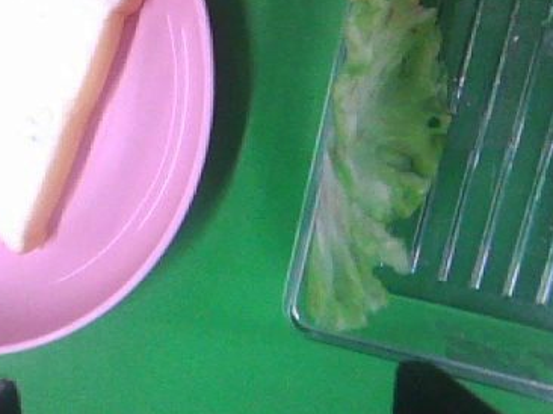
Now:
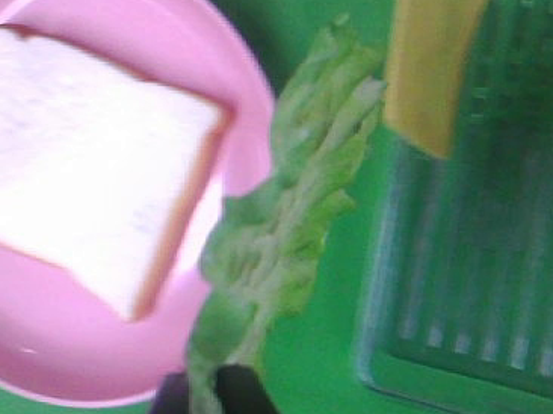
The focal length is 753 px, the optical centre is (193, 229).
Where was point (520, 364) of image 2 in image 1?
[485, 284]
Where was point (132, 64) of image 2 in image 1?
out of view
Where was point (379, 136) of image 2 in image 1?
[326, 13]
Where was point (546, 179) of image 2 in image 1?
[524, 61]
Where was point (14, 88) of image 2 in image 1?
out of view
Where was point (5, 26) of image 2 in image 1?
out of view
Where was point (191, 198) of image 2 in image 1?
[97, 96]
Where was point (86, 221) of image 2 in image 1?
out of view
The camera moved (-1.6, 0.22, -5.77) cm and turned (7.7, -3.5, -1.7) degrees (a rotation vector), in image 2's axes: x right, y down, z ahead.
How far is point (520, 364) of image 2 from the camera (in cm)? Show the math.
Match in image 1: (485, 284)
Lens distortion: small
Without the rotation = (485, 284) rotated by (-7.7, 3.5, 1.7) degrees = (543, 400)
Shift in y = 400 − 364 = 36 px
Pixels from centre = 400 − 229 = 171 px
Depth = (focal length × move down − pixels from centre × move ahead) ÷ shift = (753 × 0.22 − 171 × (-5.77)) ÷ 36 = (165.66 − (-986.67)) ÷ 36 = 1152.33 ÷ 36 = 32.0 cm
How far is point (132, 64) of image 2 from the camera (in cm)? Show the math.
Match in image 1: out of view, so can't triangulate
Estimated depth ≈ 34.9 cm
